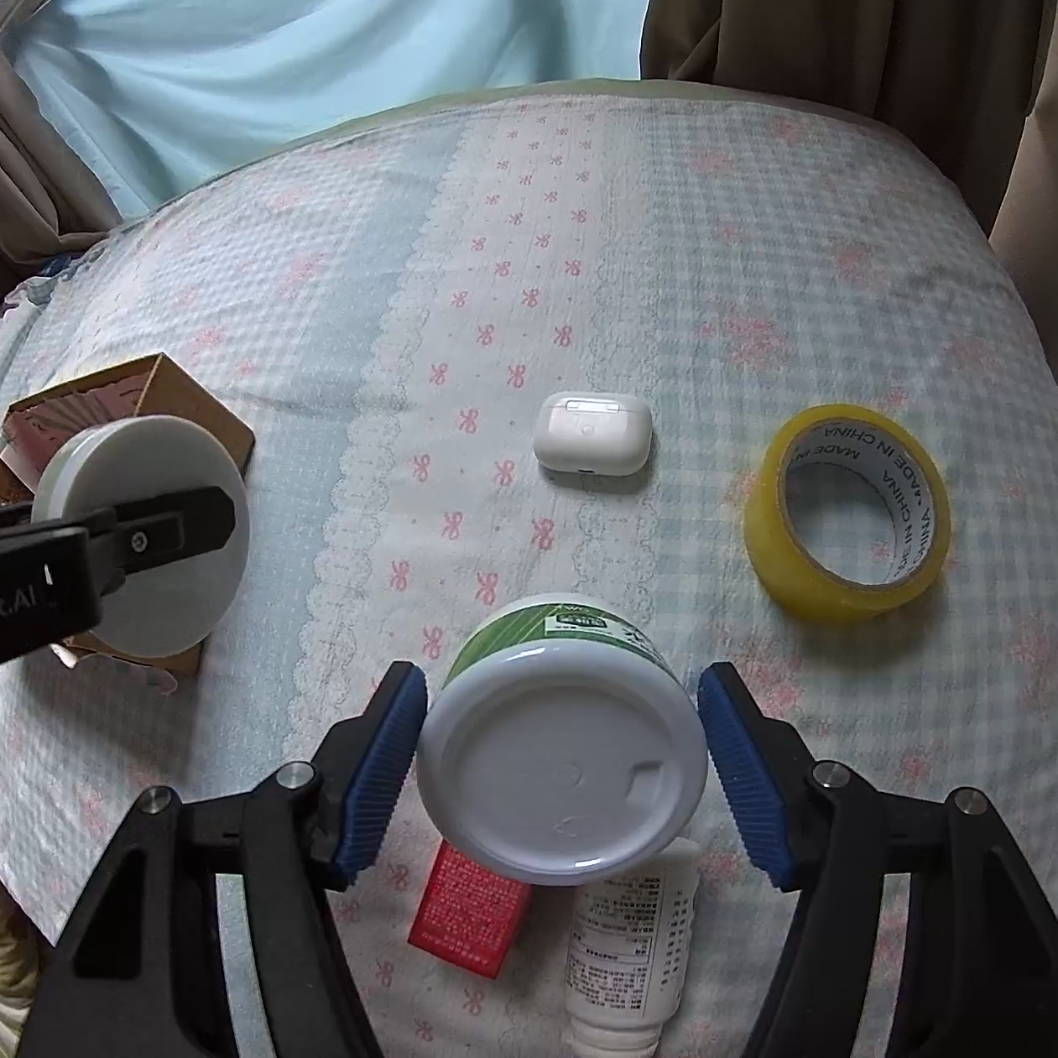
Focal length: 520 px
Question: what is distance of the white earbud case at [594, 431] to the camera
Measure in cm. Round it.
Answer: 24 centimeters.

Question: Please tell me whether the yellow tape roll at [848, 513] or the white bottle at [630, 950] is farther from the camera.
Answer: The yellow tape roll.

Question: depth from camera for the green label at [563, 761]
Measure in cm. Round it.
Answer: 9 centimeters.

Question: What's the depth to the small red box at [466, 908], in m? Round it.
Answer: 0.16 meters.

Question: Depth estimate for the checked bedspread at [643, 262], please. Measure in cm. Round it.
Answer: 29 centimeters.

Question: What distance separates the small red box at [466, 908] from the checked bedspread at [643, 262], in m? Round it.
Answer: 0.36 meters.

